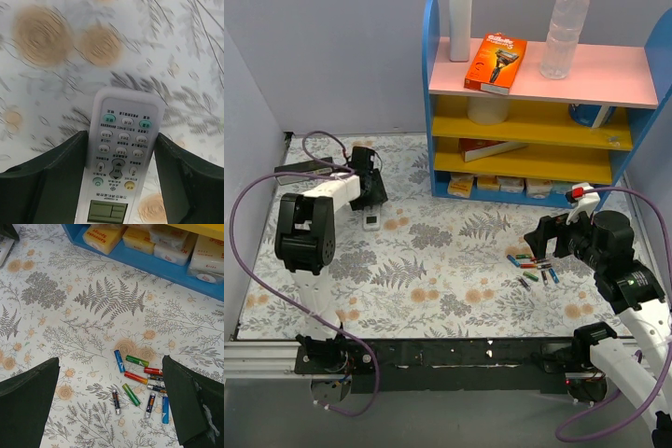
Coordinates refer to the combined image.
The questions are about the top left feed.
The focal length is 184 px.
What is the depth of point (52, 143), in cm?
15.2
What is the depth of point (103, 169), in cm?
13.4
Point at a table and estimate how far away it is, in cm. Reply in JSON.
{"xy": [210, 70], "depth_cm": 13.9}
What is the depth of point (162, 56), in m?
0.134
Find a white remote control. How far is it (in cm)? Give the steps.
Pixel: (119, 186)
Edge pixels: (87, 154), (148, 164)
Size in the image = √((148 − 87)² + (164 − 154)²) = 62 px
Actual size ≈ 4.5 cm
Depth = focal length × actual size / size in the image = 184 × 4.5 / 62 = 13.4 cm
